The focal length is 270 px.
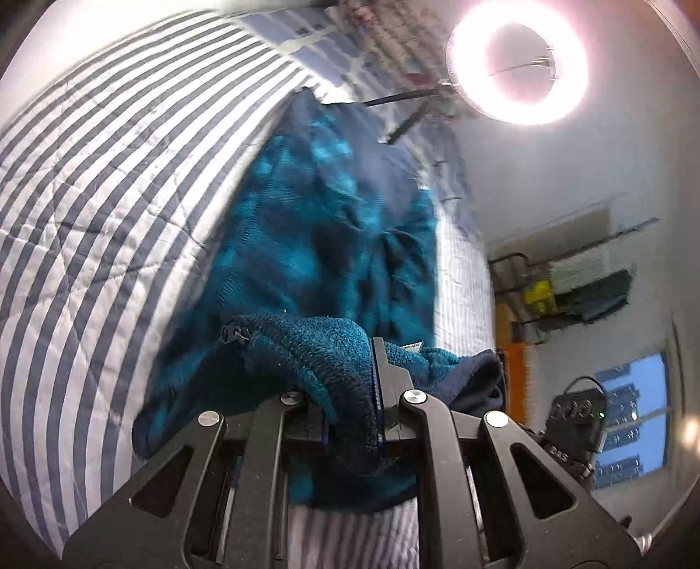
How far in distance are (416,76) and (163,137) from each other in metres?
0.94

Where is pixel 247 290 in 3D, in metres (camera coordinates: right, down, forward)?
(-0.070, 0.007, 0.173)

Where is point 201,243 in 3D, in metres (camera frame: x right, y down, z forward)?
(-0.119, -0.030, 0.191)

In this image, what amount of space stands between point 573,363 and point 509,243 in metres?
1.94

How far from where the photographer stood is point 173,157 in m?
0.18

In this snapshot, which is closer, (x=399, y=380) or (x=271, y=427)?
(x=271, y=427)

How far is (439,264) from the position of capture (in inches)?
19.26

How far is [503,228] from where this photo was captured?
6.711ft

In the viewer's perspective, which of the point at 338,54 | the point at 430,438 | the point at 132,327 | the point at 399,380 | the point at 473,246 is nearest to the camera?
the point at 430,438

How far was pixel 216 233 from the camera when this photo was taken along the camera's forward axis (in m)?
0.20

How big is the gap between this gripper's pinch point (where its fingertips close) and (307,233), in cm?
12.1

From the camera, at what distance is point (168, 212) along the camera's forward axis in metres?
0.17

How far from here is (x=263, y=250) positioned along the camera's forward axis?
0.622ft

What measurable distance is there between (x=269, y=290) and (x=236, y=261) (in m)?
0.03

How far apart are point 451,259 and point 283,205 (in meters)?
0.43

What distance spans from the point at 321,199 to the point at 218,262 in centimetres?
11.1

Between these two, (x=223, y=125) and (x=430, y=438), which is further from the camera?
(x=223, y=125)

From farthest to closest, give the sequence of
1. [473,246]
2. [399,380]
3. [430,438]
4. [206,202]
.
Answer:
1. [473,246]
2. [206,202]
3. [399,380]
4. [430,438]

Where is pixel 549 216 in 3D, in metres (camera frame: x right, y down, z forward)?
(1.712, -0.544, 1.807)

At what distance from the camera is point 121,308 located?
0.13 m

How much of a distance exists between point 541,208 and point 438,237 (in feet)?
6.37

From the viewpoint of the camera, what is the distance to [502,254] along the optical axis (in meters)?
2.29

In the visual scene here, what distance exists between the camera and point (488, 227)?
207.0cm

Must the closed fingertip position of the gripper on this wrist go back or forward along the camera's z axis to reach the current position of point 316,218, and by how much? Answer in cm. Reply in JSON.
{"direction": "forward", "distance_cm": 9.7}

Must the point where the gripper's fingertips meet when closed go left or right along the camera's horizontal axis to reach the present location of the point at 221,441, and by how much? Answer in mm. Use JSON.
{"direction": "left", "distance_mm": 36}

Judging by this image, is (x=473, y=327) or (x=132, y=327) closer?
(x=132, y=327)

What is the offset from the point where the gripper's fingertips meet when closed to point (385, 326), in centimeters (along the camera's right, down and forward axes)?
(3.5, 1.2, 13.5)
